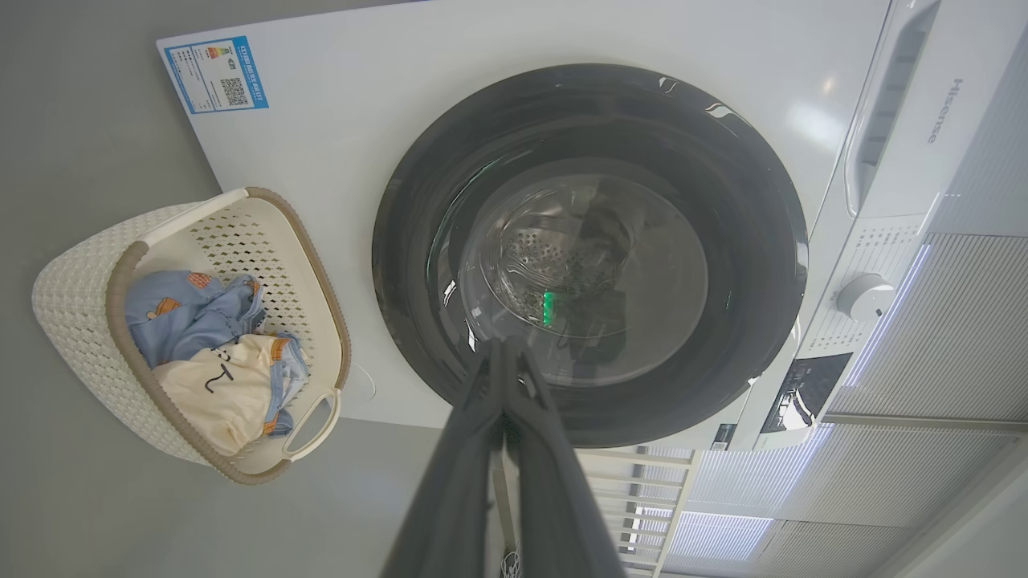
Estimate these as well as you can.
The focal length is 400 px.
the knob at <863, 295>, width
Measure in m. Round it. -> Around 0.05 m
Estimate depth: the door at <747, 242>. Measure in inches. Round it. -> Around 15 in
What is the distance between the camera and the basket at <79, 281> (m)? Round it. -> Around 0.29 m
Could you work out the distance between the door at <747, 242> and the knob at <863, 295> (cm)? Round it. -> Around 16 cm
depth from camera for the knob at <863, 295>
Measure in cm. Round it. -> Around 42 cm
